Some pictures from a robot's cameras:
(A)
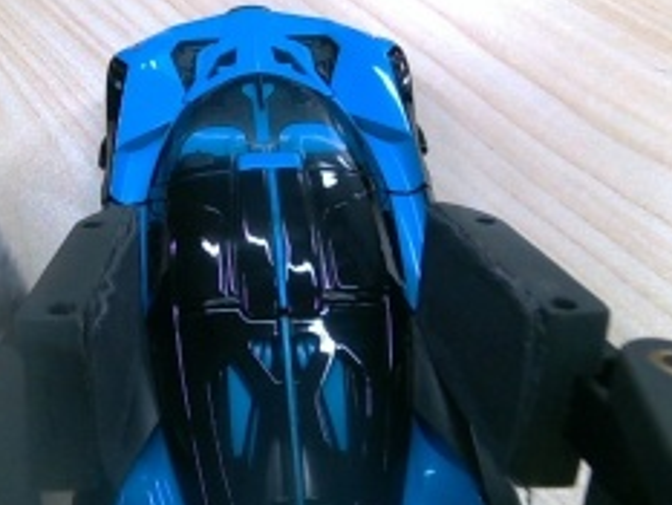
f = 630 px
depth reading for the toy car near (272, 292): 8.5 cm.
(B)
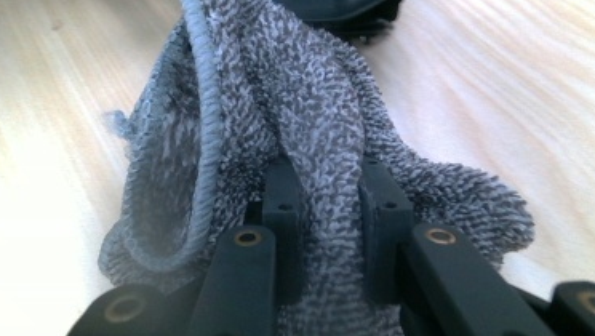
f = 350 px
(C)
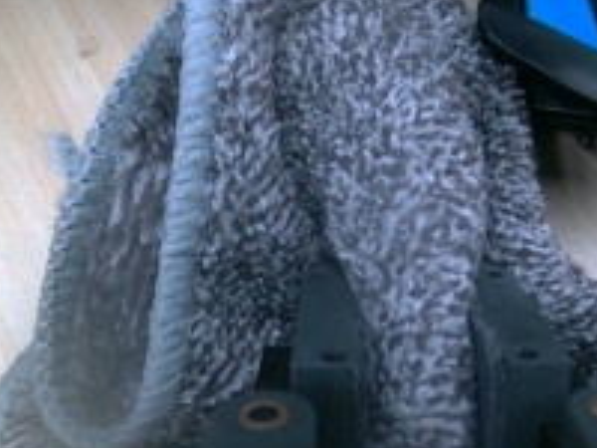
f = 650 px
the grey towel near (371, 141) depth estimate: 9.2 cm.
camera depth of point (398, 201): 8.8 cm.
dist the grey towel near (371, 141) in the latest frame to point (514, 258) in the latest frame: 2.8 cm.
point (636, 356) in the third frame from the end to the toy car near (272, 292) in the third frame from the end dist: 4.2 cm.
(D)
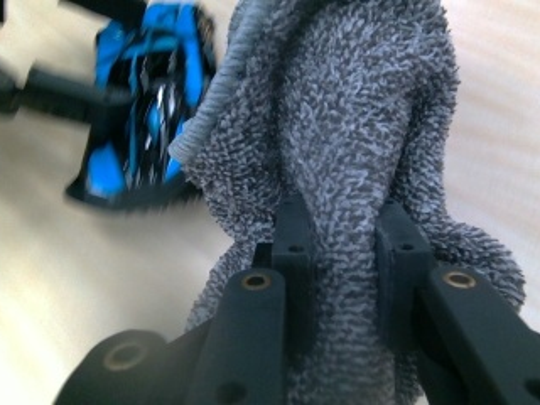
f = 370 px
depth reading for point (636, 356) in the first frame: 7.1 cm.
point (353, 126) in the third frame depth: 9.3 cm.
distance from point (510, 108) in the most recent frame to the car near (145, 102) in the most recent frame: 18.3 cm.
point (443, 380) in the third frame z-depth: 7.7 cm.
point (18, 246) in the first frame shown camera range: 13.3 cm.
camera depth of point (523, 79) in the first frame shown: 17.0 cm.
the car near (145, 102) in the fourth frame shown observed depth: 18.7 cm.
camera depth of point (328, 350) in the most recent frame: 7.5 cm.
